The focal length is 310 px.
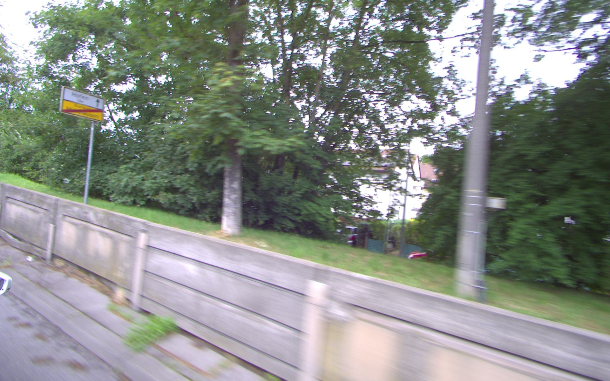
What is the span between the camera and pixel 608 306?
501 centimetres

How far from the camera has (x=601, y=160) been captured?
608 cm

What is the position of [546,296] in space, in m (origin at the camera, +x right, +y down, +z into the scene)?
(4.09, 1.59, 5.35)

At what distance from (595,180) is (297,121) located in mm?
5750

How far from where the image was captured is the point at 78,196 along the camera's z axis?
1071 centimetres

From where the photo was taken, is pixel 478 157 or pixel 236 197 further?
pixel 236 197

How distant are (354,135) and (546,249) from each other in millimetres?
9584

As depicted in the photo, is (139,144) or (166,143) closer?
(166,143)

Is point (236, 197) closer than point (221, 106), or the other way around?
point (221, 106)

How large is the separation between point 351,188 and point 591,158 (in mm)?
6086

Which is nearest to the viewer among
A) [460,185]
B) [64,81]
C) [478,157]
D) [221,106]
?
[478,157]

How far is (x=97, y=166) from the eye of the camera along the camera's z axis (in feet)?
38.9

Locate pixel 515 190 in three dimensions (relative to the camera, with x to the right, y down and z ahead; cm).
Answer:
(438, -17, 655)

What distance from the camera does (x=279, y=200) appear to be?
8.96 meters

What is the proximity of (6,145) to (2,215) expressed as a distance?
51.2ft

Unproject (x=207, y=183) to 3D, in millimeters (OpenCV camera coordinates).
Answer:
(-2768, -415, 8819)

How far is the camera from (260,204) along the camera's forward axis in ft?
30.8

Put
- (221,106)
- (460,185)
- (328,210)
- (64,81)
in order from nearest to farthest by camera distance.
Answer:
1. (221,106)
2. (460,185)
3. (328,210)
4. (64,81)

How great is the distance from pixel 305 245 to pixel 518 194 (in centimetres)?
457

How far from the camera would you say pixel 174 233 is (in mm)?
6967

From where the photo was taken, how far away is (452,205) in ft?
25.5

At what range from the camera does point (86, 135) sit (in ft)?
36.9

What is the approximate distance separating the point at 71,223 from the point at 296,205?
20.9 feet
